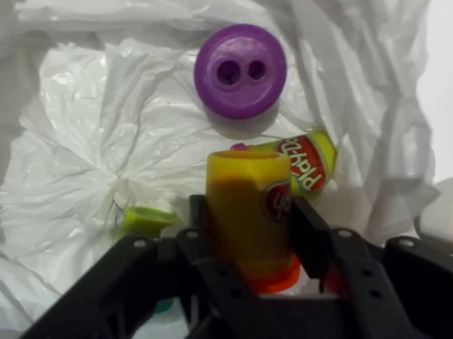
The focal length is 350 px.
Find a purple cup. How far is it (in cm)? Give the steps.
Pixel: (240, 94)
Opposite edges: (240, 24), (240, 120)
Apparent size = 120 - 24 = 96 px
Physical size ≈ 4.5 cm
Distance from the camera = focal length · physical size / apparent size = 350 · 4.5 / 96 = 16.4 cm
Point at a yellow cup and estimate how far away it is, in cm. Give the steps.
Pixel: (243, 201)
Opposite edges: (214, 224), (285, 218)
Apparent size = √((285 - 214)² + (224 - 218)²) = 71 px
Physical size ≈ 3.0 cm
Distance from the camera = focal length · physical size / apparent size = 350 · 3.0 / 71 = 14.8 cm
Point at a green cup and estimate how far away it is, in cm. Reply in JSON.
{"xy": [146, 222], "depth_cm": 20.9}
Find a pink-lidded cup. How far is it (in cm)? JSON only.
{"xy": [308, 163], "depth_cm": 18.9}
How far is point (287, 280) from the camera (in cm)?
15.0
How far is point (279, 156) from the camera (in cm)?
15.0
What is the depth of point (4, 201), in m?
0.250
